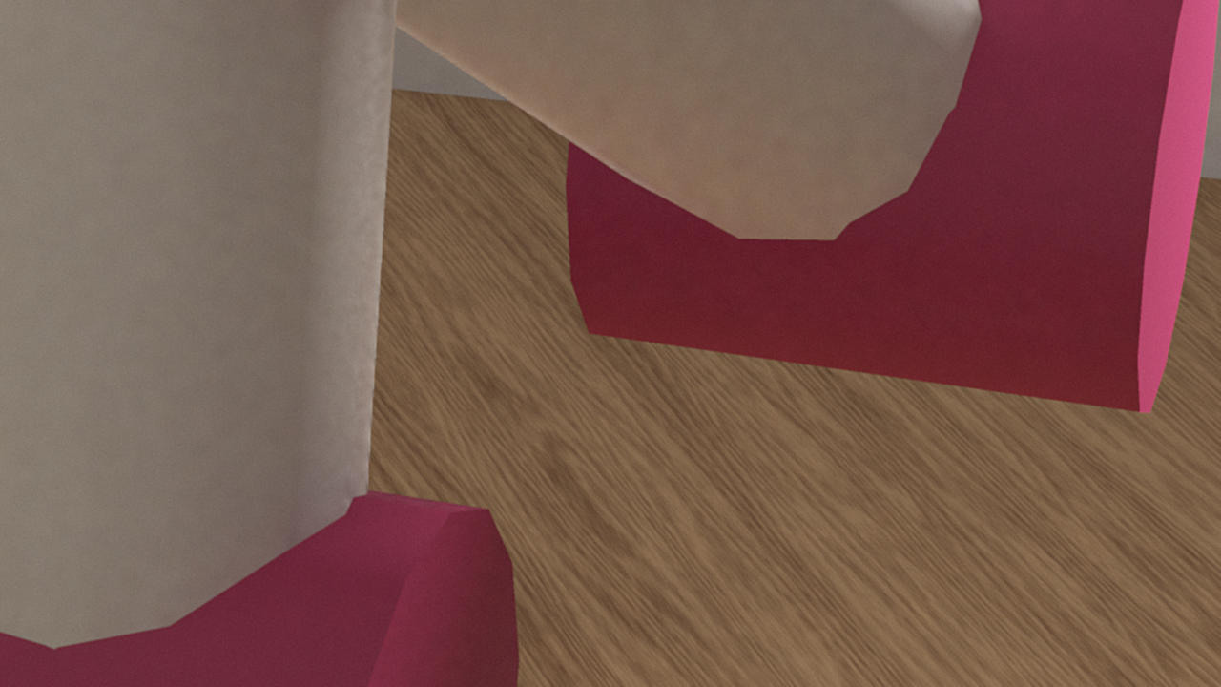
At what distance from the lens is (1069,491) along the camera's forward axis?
96.60 inches

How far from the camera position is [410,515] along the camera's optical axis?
55.7 centimetres

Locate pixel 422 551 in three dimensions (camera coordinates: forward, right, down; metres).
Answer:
(0.546, -0.029, 0.032)

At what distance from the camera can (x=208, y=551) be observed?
0.54 m

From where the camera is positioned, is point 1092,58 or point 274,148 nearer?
point 274,148

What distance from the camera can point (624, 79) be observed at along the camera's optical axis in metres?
0.60

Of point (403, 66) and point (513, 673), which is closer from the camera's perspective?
point (513, 673)

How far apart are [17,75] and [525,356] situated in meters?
2.11

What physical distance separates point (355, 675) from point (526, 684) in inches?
66.11

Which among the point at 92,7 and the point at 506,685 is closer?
the point at 92,7

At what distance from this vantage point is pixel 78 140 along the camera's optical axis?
51.6 centimetres

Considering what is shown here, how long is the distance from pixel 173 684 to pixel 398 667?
3.4 centimetres

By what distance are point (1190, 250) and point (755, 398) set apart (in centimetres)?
45.9

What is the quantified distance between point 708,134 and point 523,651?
5.380ft

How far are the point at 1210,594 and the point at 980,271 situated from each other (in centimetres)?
172.2

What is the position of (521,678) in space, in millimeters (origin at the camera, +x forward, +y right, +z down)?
(2206, -55, 207)

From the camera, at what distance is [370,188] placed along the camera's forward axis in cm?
54.8

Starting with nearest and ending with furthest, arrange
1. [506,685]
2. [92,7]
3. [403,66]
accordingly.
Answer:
1. [92,7]
2. [506,685]
3. [403,66]

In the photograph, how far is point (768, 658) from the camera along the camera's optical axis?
7.336 feet

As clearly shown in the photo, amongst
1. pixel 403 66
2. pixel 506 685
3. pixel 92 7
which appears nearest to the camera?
pixel 92 7

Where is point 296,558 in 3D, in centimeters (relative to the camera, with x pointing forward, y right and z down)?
(54.3, -4.8, 3.3)

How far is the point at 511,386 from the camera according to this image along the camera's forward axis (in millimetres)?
2580

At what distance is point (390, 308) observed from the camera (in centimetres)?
269.7
